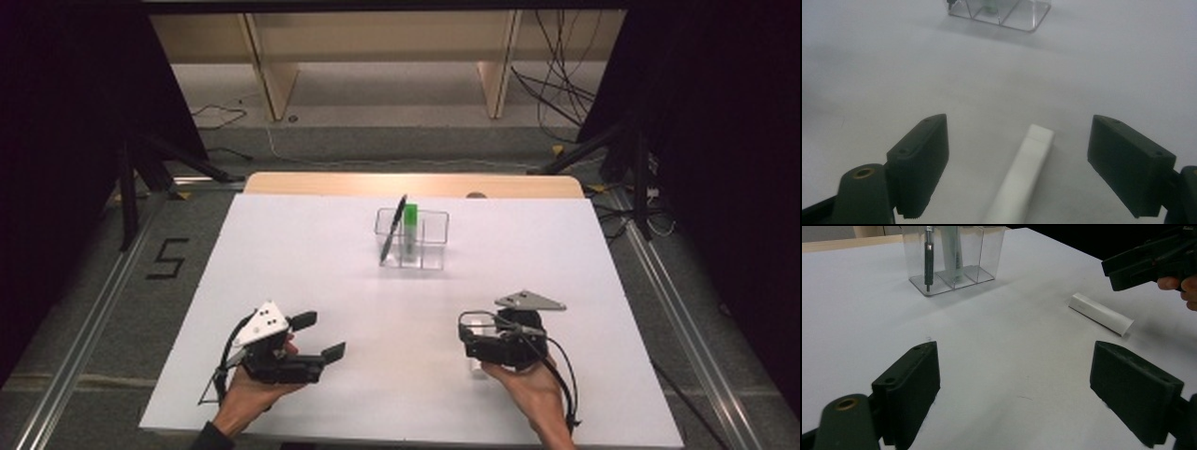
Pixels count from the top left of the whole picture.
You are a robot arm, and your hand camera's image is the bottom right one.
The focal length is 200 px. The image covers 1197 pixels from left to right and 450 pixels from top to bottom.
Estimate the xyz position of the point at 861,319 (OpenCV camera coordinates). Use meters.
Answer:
(-0.150, -0.020, 0.219)

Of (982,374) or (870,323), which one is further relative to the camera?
(870,323)

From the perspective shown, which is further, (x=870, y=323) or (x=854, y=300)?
(x=854, y=300)

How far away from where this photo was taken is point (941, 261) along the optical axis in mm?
249

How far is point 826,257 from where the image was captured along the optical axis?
0.299 metres

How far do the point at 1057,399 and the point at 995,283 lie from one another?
0.711 feet

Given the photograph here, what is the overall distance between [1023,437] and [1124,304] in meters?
0.321

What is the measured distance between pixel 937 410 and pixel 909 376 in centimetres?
10.4

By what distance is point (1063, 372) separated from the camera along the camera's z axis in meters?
0.215

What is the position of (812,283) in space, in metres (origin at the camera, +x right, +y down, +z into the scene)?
(-0.232, -0.068, 0.249)

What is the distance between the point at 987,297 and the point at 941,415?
0.187m

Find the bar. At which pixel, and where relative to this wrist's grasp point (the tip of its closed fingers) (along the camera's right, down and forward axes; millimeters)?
[1100, 313], offset (134, -42, 173)

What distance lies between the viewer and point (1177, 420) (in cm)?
6.3

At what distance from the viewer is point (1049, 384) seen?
20.0 cm

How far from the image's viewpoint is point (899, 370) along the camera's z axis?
0.071 metres

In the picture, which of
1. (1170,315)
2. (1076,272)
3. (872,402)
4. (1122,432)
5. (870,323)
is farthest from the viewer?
(1076,272)

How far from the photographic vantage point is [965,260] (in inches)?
10.71

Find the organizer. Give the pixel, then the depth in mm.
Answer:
(988, 254), 295 mm

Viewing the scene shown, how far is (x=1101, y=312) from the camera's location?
286 millimetres
